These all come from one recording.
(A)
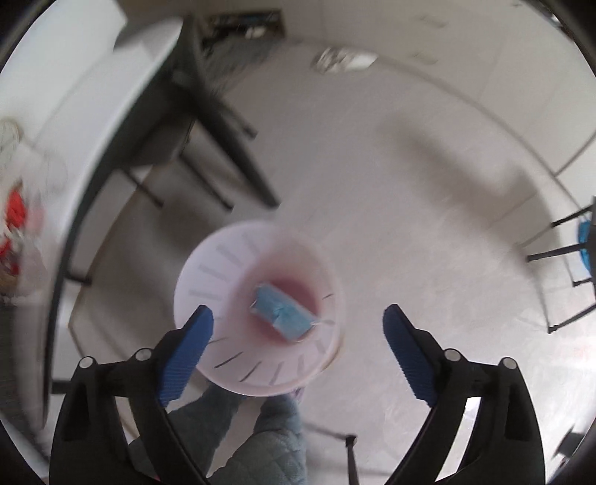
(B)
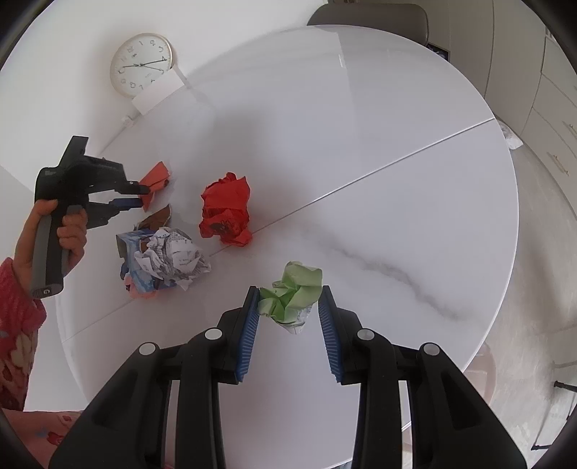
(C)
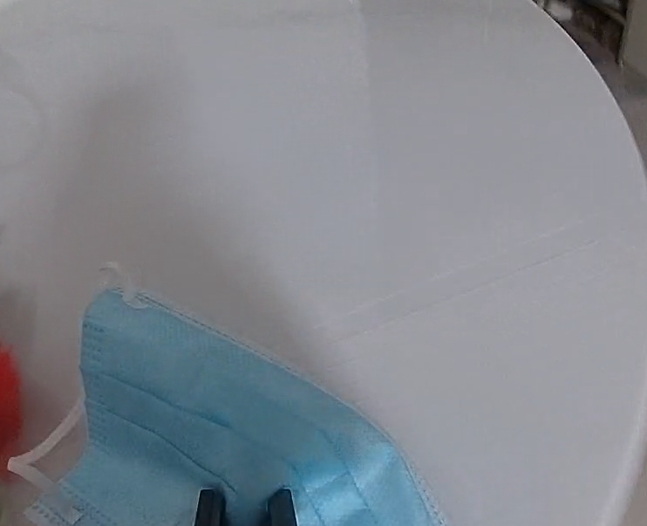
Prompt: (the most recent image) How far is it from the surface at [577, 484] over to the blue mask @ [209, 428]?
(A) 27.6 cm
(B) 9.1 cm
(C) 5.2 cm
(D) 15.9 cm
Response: (D) 15.9 cm

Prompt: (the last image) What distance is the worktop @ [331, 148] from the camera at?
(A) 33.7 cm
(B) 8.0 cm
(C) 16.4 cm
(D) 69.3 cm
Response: (A) 33.7 cm

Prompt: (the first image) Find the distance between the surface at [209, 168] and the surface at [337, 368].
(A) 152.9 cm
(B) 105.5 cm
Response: (B) 105.5 cm

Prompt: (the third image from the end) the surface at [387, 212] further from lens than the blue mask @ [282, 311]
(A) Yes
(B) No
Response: (A) Yes

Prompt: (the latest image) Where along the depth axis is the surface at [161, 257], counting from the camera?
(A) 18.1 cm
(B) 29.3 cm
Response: (B) 29.3 cm

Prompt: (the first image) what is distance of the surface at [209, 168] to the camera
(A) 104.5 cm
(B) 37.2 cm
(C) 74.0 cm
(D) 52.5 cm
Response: (A) 104.5 cm

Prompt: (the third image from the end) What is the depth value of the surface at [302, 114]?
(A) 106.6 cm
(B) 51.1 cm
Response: (A) 106.6 cm

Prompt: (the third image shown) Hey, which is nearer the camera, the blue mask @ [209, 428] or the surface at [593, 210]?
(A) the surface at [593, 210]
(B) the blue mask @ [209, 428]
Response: (B) the blue mask @ [209, 428]

